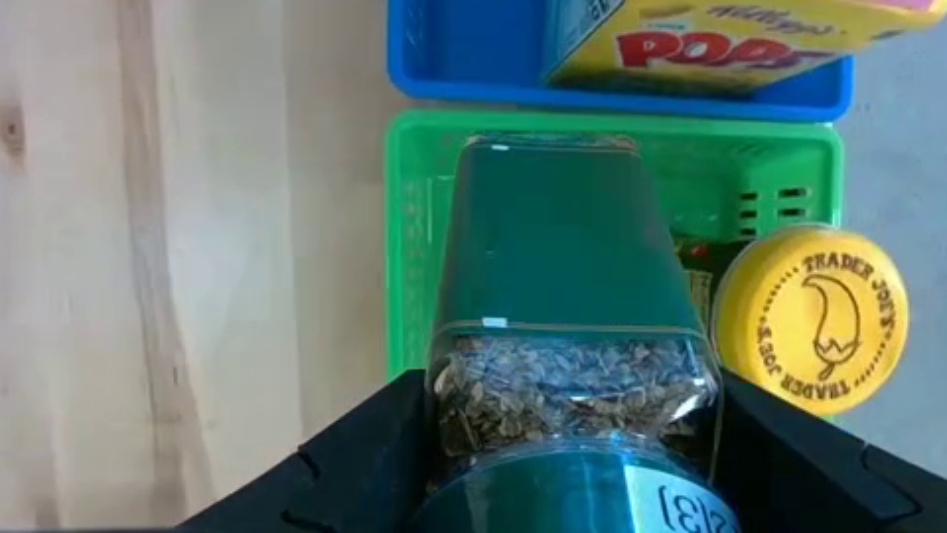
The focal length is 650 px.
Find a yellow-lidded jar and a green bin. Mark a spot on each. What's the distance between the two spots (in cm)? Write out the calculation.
Yellow-lidded jar: at (811, 322), depth ≈ 15.7 cm
Green bin: at (403, 220), depth ≈ 19.4 cm
Difference in the image plane ≈ 11.0 cm
Depth difference = 19.4 − 15.7 = 3.7 cm
Straight-line distance = √(difference in the image plane² + depth difference²) = √(11.0² + 3.7²) = 11.6 cm
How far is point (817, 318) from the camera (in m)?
0.158
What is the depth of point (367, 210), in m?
0.244
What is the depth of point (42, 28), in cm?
21.7
